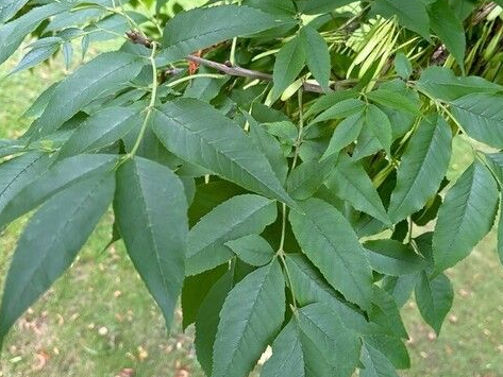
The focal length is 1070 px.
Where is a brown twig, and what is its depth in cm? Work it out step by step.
Location: (232, 67)
Endpoints: (126, 35), (351, 82)
Apparent size = √((351 - 126)² + (82 - 35)²) = 230 px
Real size ≈ 16.7 cm
Distance = focal length · real size / apparent size = 1070 · 16.7 / 230 = 77.7 cm
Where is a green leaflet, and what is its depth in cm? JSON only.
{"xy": [51, 245], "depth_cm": 52.3}
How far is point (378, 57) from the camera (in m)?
0.857
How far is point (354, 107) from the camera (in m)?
0.735
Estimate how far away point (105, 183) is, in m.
0.553
